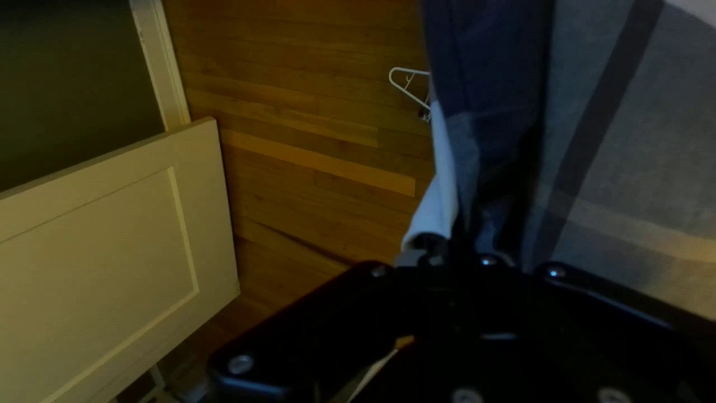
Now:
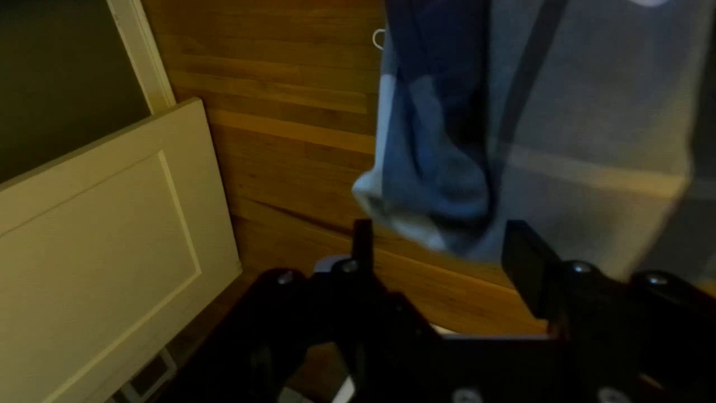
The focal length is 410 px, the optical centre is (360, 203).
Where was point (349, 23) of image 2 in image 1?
[368, 58]
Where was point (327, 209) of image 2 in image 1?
[331, 237]
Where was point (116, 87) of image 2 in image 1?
[133, 101]
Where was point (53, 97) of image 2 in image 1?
[71, 108]
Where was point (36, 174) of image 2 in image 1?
[45, 183]
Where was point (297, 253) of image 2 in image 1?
[297, 279]
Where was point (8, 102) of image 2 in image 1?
[26, 110]
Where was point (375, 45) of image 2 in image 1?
[391, 82]
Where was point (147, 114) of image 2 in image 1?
[162, 130]
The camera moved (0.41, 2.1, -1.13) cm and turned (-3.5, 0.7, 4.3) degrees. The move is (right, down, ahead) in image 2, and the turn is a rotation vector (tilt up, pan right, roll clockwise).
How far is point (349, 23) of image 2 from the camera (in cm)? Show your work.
Match in image 1: (368, 58)
Lens distortion: small
Corrected for the turn = (368, 58) rotated by (3.5, -0.7, -4.3) degrees = (351, 29)
Parallax in y = 29 - 23 = 6 px, too small to triangulate
Estimated depth ≈ 108.4 cm
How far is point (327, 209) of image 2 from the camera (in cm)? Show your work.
Match in image 1: (331, 237)
Lens distortion: small
Corrected for the turn = (331, 237) rotated by (3.5, -0.7, -4.3) degrees = (328, 214)
Parallax in y = 214 - 209 = 5 px, too small to triangulate
Estimated depth ≈ 159.8 cm
